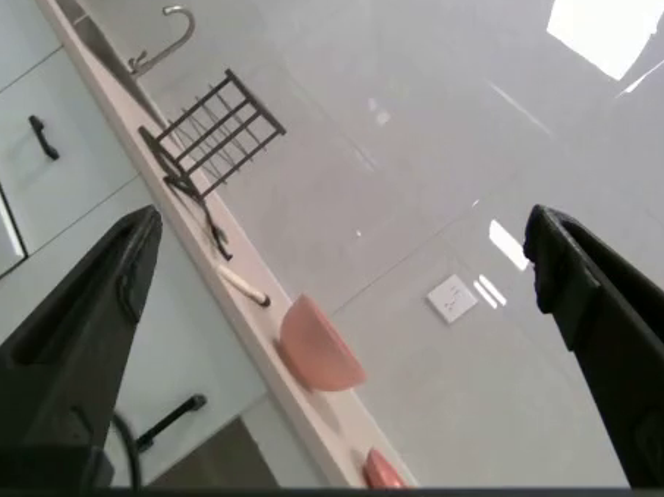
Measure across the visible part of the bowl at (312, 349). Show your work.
True size ≈ 11.8 cm
Endpoints: (286, 313), (341, 389)
Size in the image = sqrt((341 - 286)^2 + (389 - 313)^2) = 94 px
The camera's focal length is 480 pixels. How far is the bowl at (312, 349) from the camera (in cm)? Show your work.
Distance from the camera = focal length * true size / size in the image = 480 * 11.8 / 94 = 60.3 cm
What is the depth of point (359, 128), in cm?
137.0
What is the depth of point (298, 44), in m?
1.548
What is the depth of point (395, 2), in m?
1.504
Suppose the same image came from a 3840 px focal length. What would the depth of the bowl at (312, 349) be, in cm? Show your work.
Distance from the camera = focal length * true size / size in the image = 3840 * 11.8 / 94 = 482.0 cm
